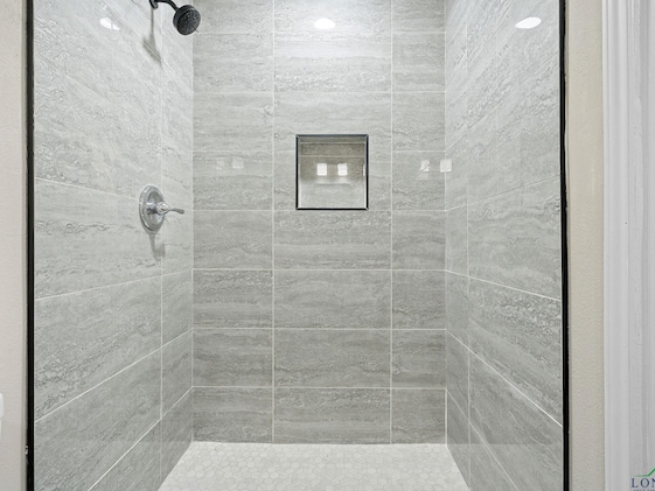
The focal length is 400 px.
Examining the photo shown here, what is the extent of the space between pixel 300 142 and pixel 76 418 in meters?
1.39

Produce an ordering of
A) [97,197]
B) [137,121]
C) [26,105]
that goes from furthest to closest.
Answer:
[137,121]
[97,197]
[26,105]

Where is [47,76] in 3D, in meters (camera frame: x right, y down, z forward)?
(-0.68, -0.41, 1.00)

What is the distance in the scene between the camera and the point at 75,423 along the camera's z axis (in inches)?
43.8

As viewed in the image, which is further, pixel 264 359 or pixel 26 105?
pixel 264 359

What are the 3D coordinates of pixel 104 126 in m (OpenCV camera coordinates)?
(-0.68, -0.36, 1.25)

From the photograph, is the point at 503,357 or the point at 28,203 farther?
the point at 503,357

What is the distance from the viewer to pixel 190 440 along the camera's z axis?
1913mm

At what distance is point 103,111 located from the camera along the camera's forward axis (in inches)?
48.8

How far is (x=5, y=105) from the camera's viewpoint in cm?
90

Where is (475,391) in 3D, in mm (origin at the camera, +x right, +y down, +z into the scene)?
(551, 542, 1479)

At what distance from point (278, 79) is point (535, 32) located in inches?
47.2

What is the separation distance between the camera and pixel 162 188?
162 cm

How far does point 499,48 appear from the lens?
1265mm

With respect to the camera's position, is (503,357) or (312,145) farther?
(312,145)

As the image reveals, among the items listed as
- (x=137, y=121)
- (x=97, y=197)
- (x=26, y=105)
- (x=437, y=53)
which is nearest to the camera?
(x=26, y=105)

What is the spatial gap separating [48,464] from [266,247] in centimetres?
113

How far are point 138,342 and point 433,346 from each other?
1270 mm

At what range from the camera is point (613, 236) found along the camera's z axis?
0.71 m

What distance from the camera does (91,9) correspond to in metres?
1.18

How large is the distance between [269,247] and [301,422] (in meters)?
0.85

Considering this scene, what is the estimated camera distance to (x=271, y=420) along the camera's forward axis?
192cm

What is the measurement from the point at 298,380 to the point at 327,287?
0.47 meters
